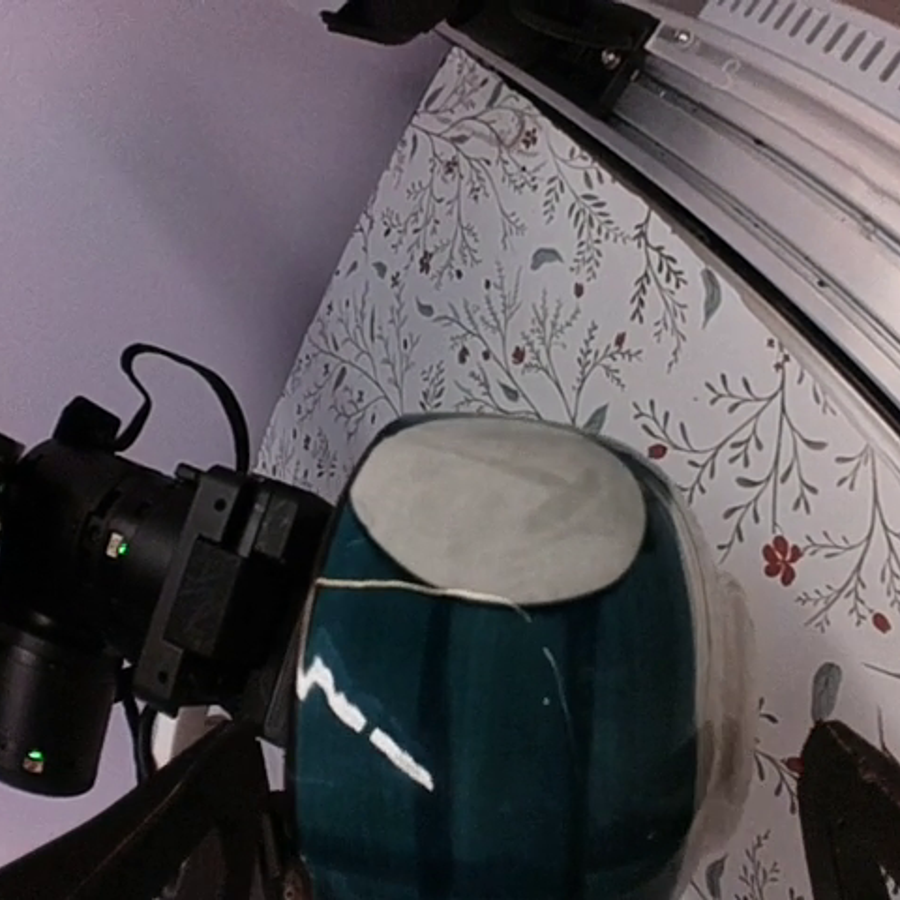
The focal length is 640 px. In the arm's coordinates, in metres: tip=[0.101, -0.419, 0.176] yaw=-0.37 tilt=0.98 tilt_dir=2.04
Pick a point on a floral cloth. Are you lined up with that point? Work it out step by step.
Floral cloth: pixel (507, 282)
Spot straight below the gripper: (875, 622)
Gap right in the picture: about -0.211 m
Gap up in the picture: about 0.191 m
Picture right, in the arm's axes = (cos(yaw), sin(yaw)) = (cos(-0.37), sin(-0.37)) = (0.932, -0.362)
Picture up, in the arm's axes = (-sin(yaw), cos(yaw)) = (0.362, 0.932)
Move = gap right * picture right + gap up * picture up = -0.211 * (0.932, -0.362) + 0.191 * (0.362, 0.932) = (-0.128, 0.254) m
Goal = tip + move = (0.101, -0.419) + (-0.128, 0.254) = (-0.027, -0.165) m
Distance to move = sqrt((-0.128)^2 + 0.254^2) = 0.284 m
Lined up (within 0.02 m)? 0.284 >= 0.02, so no
